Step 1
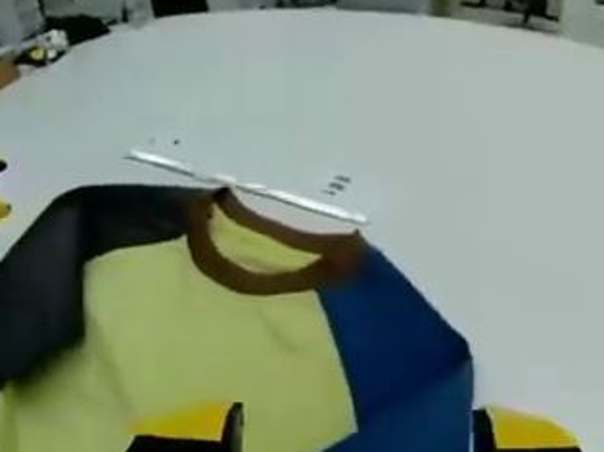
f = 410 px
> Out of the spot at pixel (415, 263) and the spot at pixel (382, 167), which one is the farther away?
spot at pixel (382, 167)
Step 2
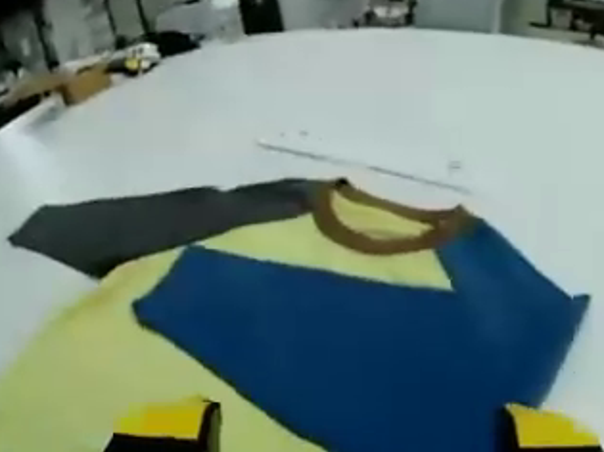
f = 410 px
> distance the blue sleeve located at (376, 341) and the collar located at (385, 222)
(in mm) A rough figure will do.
119
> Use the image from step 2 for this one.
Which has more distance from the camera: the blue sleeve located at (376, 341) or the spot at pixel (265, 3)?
spot at pixel (265, 3)
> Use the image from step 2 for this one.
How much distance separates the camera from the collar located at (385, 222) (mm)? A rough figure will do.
323
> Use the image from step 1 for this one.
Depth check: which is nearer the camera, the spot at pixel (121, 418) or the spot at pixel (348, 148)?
spot at pixel (121, 418)
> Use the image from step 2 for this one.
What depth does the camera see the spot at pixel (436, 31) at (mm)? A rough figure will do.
843
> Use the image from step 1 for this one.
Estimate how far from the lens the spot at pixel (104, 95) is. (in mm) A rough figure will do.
613
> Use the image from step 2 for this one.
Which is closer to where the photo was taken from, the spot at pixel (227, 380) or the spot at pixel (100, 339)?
spot at pixel (227, 380)
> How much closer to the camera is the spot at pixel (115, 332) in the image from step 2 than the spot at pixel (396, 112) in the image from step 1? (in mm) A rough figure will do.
120
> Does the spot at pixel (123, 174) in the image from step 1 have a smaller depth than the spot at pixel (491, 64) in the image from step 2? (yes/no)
yes
